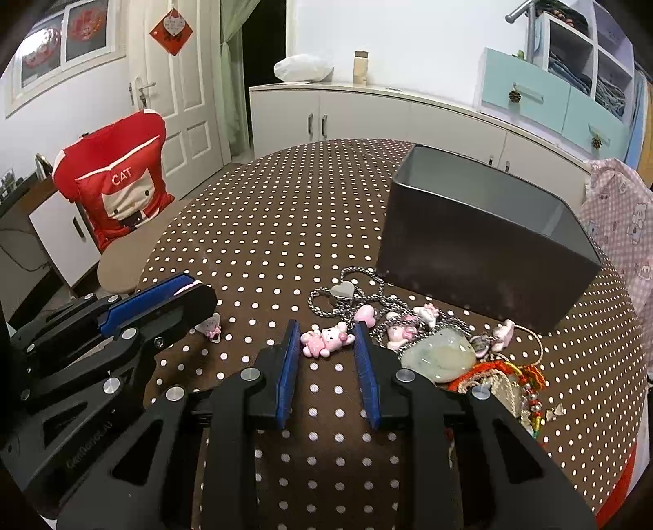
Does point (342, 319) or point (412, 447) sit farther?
point (342, 319)

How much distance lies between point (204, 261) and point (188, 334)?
6.3cm

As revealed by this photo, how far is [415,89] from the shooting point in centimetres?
102.5

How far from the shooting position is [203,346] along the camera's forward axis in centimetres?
12.1

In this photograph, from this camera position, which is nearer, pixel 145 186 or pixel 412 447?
pixel 412 447

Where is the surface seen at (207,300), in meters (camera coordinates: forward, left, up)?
(0.111, 0.057, -0.016)

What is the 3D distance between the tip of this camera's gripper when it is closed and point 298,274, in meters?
0.049

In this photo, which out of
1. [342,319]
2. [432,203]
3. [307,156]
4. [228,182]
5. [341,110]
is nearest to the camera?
[432,203]

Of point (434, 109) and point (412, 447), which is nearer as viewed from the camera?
point (412, 447)

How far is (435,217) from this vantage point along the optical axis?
116 millimetres

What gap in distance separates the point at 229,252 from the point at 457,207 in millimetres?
153

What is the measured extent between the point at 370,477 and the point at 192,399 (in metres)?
0.078

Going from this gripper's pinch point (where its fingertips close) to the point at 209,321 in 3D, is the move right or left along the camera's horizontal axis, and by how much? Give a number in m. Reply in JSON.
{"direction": "left", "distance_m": 0.064}

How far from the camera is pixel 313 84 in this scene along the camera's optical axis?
0.883 m

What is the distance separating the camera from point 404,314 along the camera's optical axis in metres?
0.133

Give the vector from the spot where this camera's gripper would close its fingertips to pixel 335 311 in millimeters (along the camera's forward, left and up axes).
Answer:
(12, -4, 11)

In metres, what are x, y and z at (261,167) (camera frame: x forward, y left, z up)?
(0.293, 0.081, 0.124)

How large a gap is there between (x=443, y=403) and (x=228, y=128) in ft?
8.116

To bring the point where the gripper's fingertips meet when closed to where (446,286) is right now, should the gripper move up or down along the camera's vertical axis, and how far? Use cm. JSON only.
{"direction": "up", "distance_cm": 2.4}

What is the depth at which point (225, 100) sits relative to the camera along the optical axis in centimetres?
174.3

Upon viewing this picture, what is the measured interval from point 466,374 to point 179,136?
2031 mm

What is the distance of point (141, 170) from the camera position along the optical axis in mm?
630

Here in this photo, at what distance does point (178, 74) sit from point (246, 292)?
1.965 meters

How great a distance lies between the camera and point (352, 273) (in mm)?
164

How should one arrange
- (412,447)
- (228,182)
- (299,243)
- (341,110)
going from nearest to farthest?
(412,447) < (299,243) < (228,182) < (341,110)

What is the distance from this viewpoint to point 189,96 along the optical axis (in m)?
1.361

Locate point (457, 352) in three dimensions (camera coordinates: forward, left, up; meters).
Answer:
(0.112, -0.068, -0.044)
